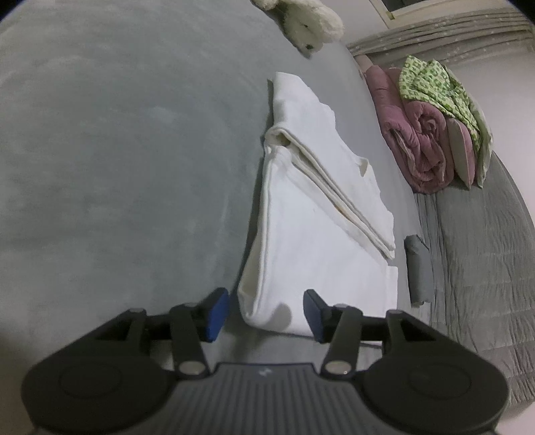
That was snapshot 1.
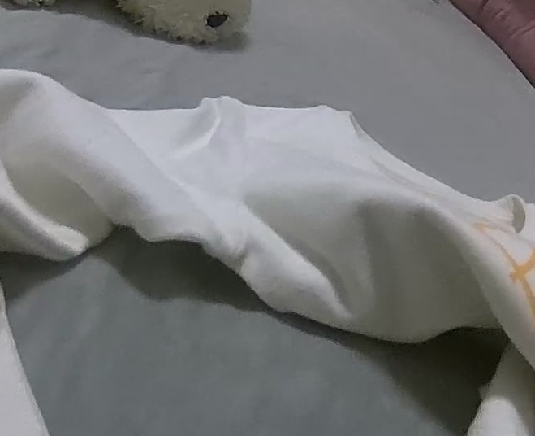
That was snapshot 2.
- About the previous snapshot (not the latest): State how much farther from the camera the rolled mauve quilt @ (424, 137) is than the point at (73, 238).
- 783mm
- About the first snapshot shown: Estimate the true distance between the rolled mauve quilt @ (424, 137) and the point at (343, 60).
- 479mm
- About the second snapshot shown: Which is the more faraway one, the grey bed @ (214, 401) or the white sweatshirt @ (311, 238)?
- the white sweatshirt
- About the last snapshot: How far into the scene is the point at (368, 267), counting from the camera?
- 226mm
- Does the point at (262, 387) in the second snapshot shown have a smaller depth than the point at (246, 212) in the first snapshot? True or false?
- false
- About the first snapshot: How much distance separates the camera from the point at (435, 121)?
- 793mm
